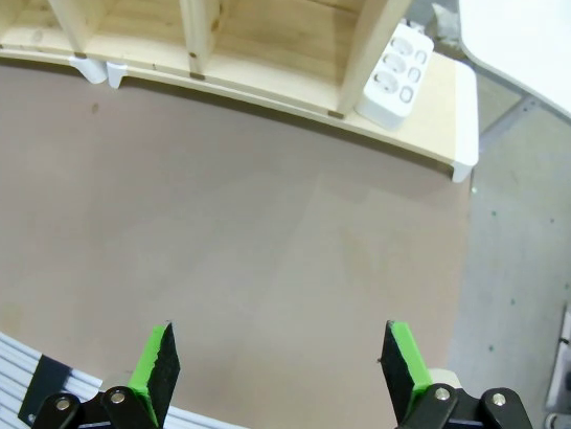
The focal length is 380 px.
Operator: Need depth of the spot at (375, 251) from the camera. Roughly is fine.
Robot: Around 50 centimeters.
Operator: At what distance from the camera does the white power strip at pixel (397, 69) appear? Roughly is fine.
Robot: I'd estimate 49 centimeters.
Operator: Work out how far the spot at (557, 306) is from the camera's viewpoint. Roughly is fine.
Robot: Looks like 152 centimeters.
